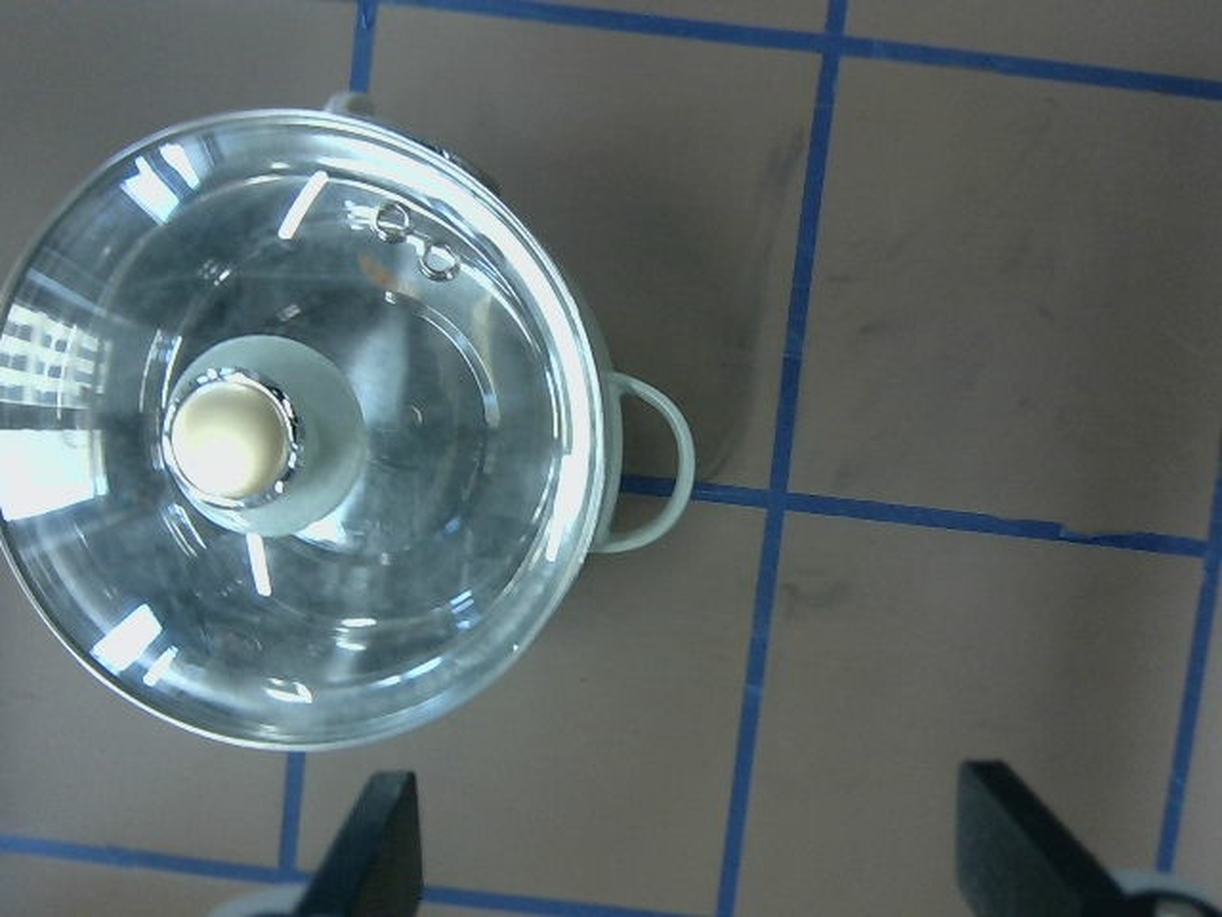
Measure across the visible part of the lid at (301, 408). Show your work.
Actual size ≈ 24.3 cm
Edge pixels: (301, 111), (301, 746)
Size in the image = 746 − 111 = 635 px
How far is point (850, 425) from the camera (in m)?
0.468
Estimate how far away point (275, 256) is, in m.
0.370
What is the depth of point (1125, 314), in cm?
46.3
